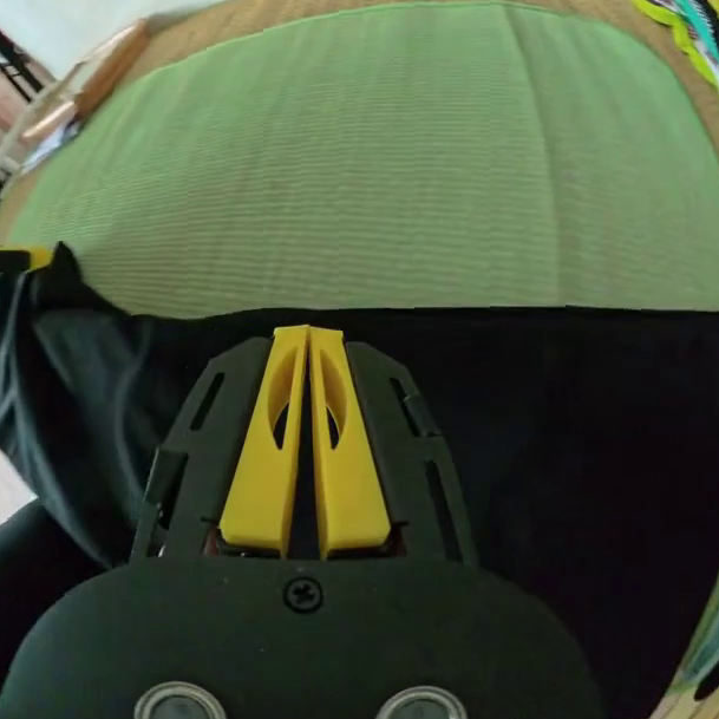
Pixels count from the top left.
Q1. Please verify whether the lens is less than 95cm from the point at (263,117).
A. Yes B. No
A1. A. Yes

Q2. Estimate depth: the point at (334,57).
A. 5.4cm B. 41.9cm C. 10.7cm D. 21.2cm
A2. B. 41.9cm

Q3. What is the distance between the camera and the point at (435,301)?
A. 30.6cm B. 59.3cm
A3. A. 30.6cm

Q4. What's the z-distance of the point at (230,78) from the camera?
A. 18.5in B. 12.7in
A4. A. 18.5in

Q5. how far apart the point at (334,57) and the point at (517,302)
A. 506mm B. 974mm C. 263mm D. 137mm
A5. A. 506mm

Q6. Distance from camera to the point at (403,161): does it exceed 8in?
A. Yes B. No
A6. A. Yes

